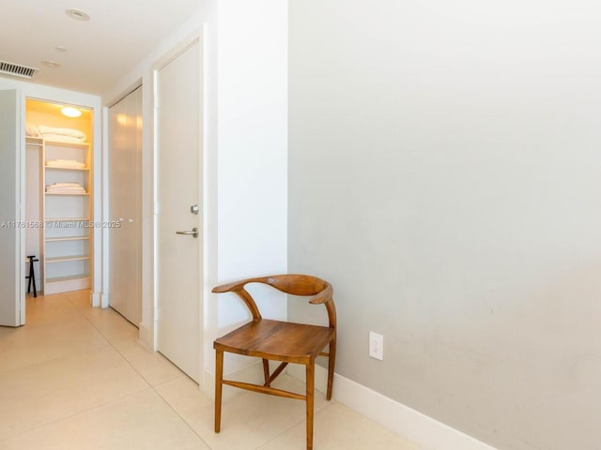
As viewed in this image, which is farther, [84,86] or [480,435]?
[84,86]

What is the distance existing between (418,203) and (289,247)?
907mm

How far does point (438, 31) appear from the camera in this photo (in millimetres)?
1389

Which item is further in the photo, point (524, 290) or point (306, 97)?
point (306, 97)

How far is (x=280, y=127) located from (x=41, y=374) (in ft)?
7.15

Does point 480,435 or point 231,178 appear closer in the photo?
point 480,435

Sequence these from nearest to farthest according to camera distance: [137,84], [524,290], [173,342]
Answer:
1. [524,290]
2. [173,342]
3. [137,84]

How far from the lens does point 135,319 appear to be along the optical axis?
296 cm

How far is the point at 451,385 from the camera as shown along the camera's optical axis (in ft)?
4.54

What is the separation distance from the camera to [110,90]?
324cm

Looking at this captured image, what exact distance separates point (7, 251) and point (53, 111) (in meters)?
1.96

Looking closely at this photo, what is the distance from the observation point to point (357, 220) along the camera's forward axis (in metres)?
1.70

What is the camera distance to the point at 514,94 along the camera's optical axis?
3.93ft

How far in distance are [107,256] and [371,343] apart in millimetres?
3013

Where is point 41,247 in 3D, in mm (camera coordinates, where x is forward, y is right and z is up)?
(3949, -3108, -265)

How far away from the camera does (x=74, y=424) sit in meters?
1.61

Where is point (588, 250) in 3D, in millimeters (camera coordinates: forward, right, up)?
(1065, 933, -84)

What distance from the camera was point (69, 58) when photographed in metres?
2.60

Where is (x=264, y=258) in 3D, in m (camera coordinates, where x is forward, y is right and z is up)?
(2.01, -0.22, -0.20)

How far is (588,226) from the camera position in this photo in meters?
1.06

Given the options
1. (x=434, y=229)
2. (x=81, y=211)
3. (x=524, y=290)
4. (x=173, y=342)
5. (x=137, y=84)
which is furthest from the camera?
(x=81, y=211)

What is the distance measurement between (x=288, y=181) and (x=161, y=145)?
981 millimetres

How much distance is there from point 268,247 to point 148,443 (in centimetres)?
112
